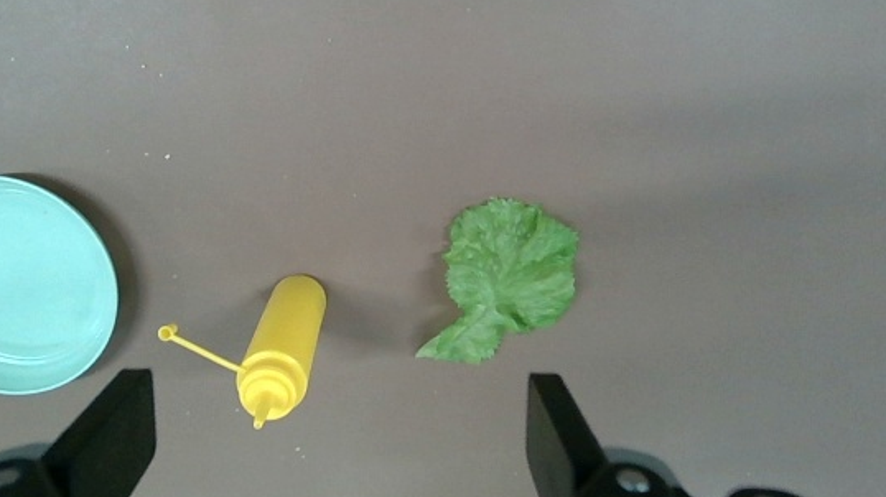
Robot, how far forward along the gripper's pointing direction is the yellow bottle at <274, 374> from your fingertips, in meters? 0.236 meters
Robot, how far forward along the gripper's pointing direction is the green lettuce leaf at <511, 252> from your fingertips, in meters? 0.368 meters
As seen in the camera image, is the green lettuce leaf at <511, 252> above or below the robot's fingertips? above
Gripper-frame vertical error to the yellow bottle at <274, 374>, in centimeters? down 11.0 centimeters
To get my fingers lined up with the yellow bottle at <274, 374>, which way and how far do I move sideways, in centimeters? left 6.1 centimeters
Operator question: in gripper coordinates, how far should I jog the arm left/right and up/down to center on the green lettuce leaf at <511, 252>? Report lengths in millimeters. right 117 millimeters, down 65 millimeters
